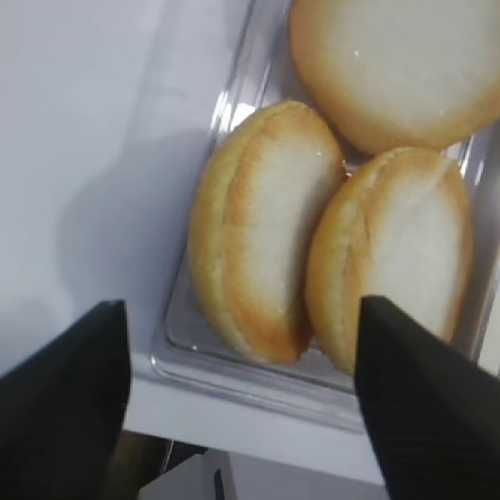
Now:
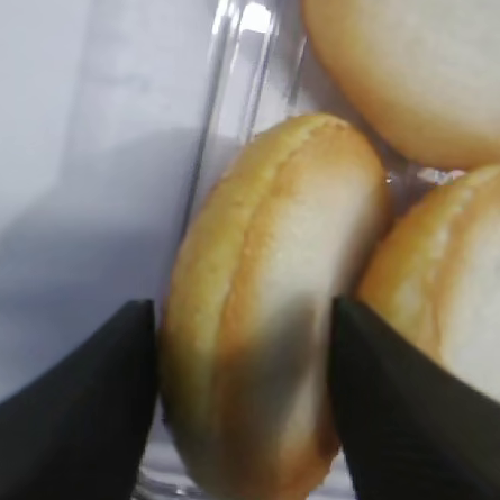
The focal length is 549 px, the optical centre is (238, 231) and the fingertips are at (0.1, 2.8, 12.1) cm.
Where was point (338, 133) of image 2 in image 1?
[307, 113]
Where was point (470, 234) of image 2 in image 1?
[393, 181]
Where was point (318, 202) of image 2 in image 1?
[292, 151]
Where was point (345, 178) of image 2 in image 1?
[311, 143]
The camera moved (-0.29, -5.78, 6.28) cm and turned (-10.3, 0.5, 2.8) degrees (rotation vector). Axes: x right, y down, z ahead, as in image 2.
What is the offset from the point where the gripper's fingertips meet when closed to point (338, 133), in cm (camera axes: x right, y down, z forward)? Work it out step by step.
Same point in image 1: (307, 113)
Lens distortion: small
Corrected for the turn = (307, 113) rotated by (10.3, -0.5, -2.8) degrees = (297, 1)
Disparity in y = 1 - 133 = -132 px
Pixels from centre = 1 - 231 = -230 px
Depth = (focal length · move down - pixels from centre · move ahead) / disparity = (549 · (-5.78) - (-230) · 6.28) / (-132) = (-3173.22 - (-1444.4)) / (-132) = -1728.82 / (-132) = 13.1 cm
Right of the camera = (x - centre x) · depth / focal length = (338 - 238) · 13.1 / 549 = 2.4 cm
Down from the camera = (y - centre y) · depth / focal length = (133 - 231) · 13.1 / 549 = -2.3 cm
Offset = (right, down, depth) - fingertips = (2.4, -2.3, 13.1) - (0.1, 2.8, 12.1) = (2.3, -5.1, 1.0) cm
Would the fingertips close on that exact spot? no
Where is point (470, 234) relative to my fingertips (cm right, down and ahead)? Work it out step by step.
Same point in image 1: (393, 181)
Lens distortion: small
Corrected for the turn = (393, 181) rotated by (10.3, -0.5, -2.8) degrees = (388, 71)
Disparity in y = 71 - 234 = -163 px
Pixels from centre = 71 - 231 = -160 px
Depth = (focal length · move down - pixels from centre · move ahead) / disparity = (549 · (-5.78) - (-160) · 6.28) / (-163) = (-3173.22 - (-1004.8)) / (-163) = -2168.42 / (-163) = 13.3 cm
Right of the camera = (x - centre x) · depth / focal length = (470 - 238) · 13.3 / 549 = 5.6 cm
Down from the camera = (y - centre y) · depth / focal length = (234 - 231) · 13.3 / 549 = 0.1 cm
Offset = (right, down, depth) - fingertips = (5.6, 0.1, 13.3) - (0.1, 2.8, 12.1) = (5.5, -2.7, 1.2) cm
Would the fingertips close on that exact spot? no
